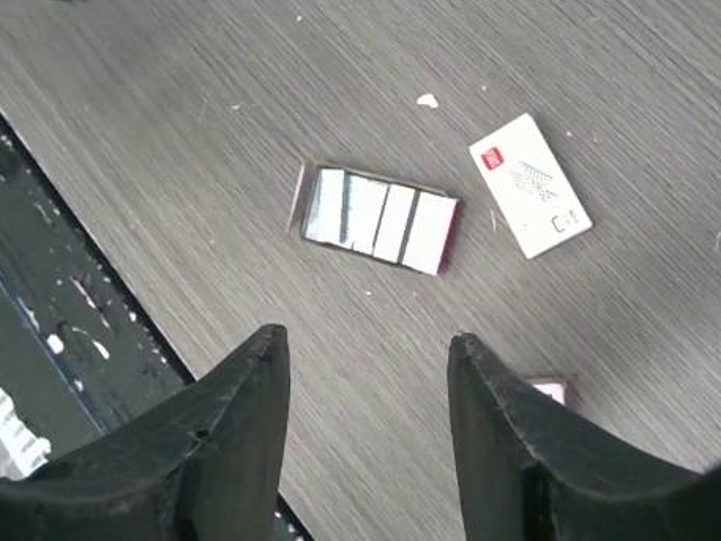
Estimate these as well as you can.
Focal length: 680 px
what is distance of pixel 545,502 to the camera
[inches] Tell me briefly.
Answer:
Roughly 2.5 inches from the viewpoint.
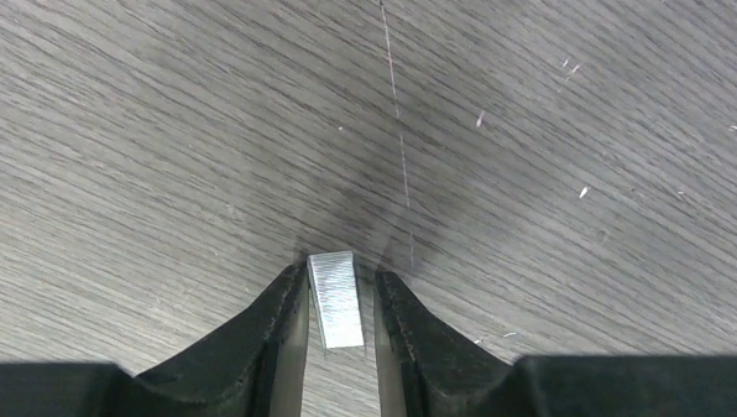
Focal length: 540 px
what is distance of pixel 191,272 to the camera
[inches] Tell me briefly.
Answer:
Roughly 5.8 inches from the viewpoint.
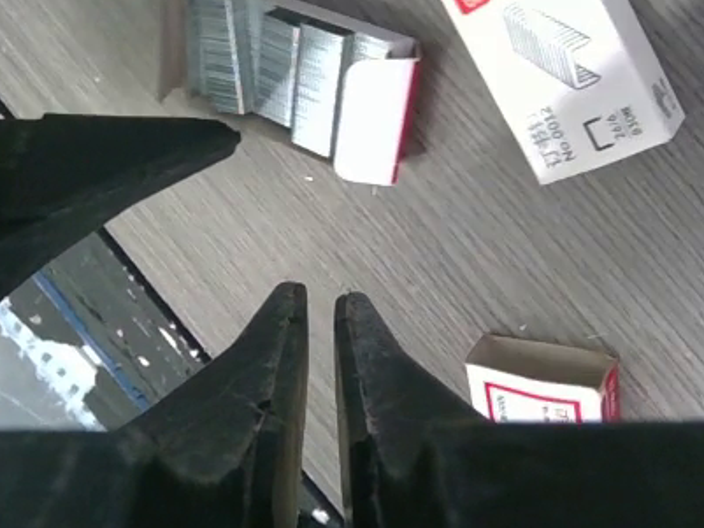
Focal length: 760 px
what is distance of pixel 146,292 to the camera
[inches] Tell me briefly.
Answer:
Roughly 12.3 inches from the viewpoint.
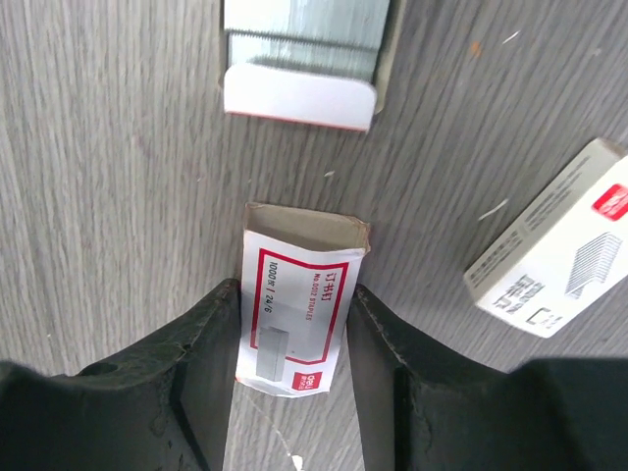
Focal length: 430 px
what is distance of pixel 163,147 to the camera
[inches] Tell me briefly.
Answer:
Roughly 4.9 inches from the viewpoint.
